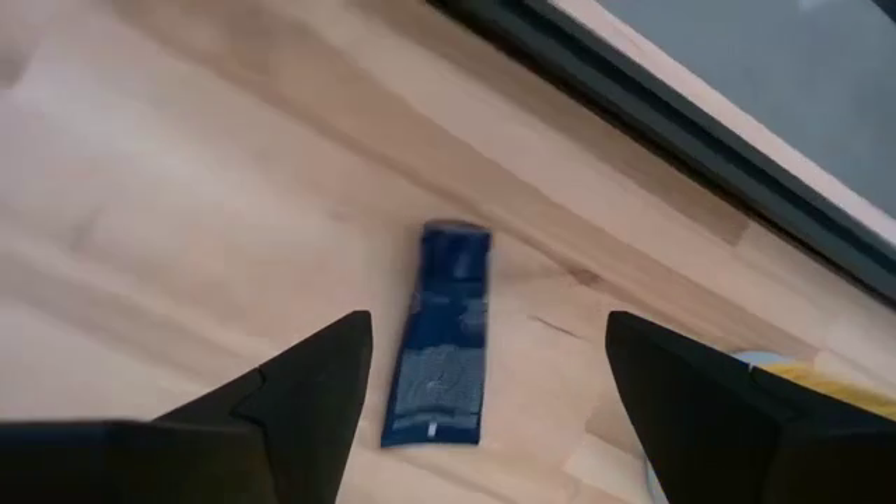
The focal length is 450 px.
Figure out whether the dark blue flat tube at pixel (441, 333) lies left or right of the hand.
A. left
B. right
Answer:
A
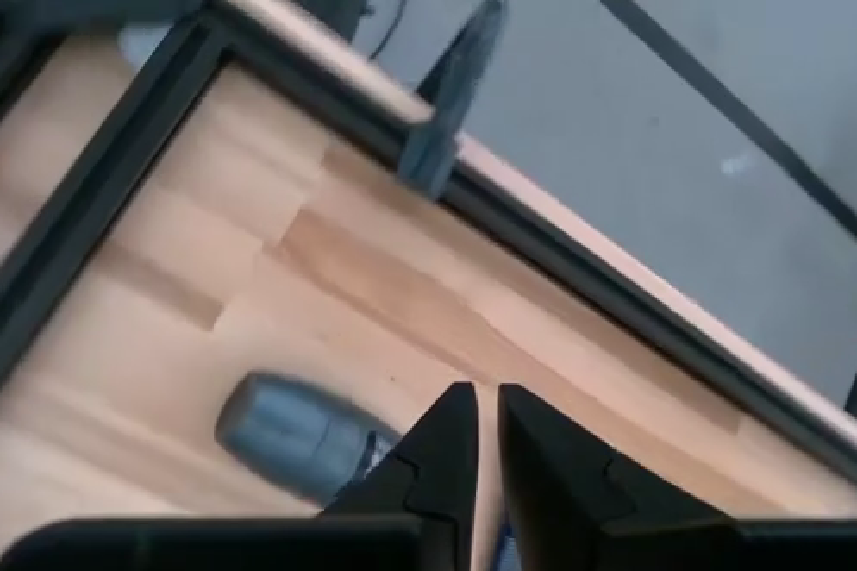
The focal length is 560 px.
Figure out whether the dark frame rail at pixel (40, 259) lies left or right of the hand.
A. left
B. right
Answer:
A
